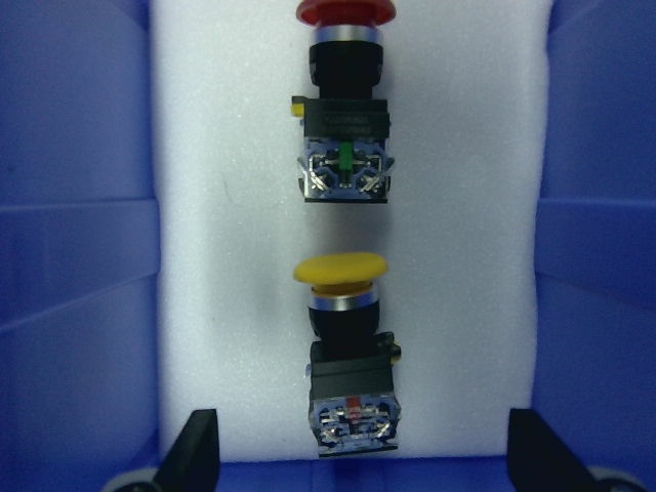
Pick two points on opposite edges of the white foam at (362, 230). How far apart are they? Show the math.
True size ≈ 16.6 cm
Edges: (162, 230), (533, 230)
Apparent size = 533 − 162 = 371 px
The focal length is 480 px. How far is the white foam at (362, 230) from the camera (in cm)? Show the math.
Distance from the camera = focal length × true size ÷ apparent size = 480 × 16.6 ÷ 371 = 21.5 cm
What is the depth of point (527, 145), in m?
0.209
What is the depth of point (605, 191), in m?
0.165
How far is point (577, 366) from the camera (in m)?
0.184
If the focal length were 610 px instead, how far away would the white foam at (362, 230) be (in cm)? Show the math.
Distance from the camera = focal length × true size ÷ apparent size = 610 × 16.6 ÷ 371 = 27.3 cm
